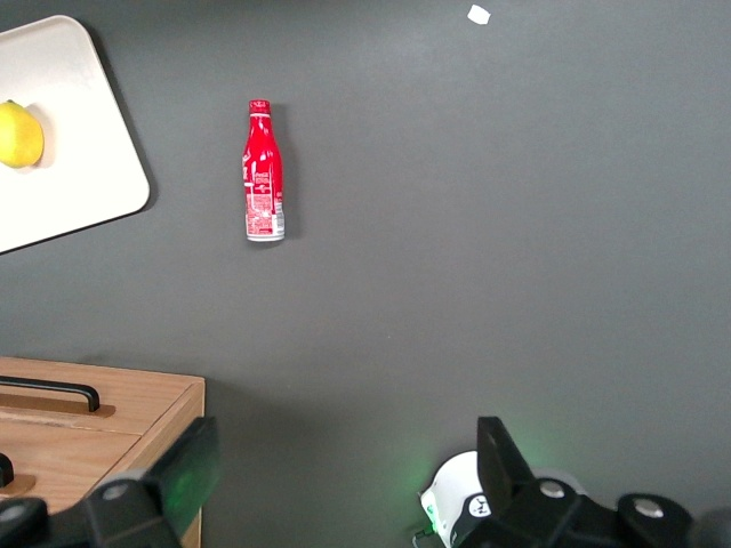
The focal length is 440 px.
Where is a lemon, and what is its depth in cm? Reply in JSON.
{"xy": [21, 131], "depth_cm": 57.7}
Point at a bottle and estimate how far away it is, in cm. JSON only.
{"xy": [263, 159], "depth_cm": 59.1}
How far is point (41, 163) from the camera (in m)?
0.620
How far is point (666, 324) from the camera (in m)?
0.682
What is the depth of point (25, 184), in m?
0.626
